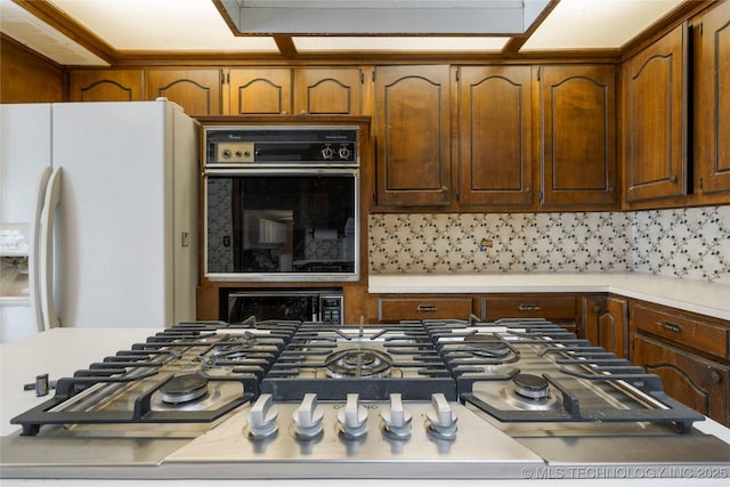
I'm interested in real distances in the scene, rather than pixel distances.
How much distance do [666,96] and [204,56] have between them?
7.94 feet

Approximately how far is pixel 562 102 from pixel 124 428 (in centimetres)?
259

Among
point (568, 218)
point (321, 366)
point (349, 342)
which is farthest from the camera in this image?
point (568, 218)

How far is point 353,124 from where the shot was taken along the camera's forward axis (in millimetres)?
2146

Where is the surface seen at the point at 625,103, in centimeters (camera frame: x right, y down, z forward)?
(147, -79, 239)

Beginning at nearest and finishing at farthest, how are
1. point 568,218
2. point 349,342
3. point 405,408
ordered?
point 405,408, point 349,342, point 568,218

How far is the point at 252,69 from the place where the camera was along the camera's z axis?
2.42 m

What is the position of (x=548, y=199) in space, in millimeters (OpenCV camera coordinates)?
(1044, -254, 2430)

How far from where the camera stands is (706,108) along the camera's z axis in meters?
1.87

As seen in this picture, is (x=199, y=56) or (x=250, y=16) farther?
(x=199, y=56)

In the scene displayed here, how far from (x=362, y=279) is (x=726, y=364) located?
145 centimetres

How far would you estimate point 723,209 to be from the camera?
211 centimetres

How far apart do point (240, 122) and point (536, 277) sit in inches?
72.6

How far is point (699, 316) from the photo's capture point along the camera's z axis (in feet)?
5.19

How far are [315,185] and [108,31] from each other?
4.31 ft

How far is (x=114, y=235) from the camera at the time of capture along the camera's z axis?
72.3 inches

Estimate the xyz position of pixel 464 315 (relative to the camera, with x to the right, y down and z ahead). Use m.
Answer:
(0.50, 0.36, 2.12)

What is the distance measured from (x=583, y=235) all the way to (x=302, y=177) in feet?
6.03

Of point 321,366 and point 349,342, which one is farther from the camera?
point 349,342

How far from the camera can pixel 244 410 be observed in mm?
561

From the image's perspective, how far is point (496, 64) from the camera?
2416 millimetres

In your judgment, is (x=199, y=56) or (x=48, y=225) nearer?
(x=48, y=225)

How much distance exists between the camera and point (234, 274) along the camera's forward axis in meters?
2.12
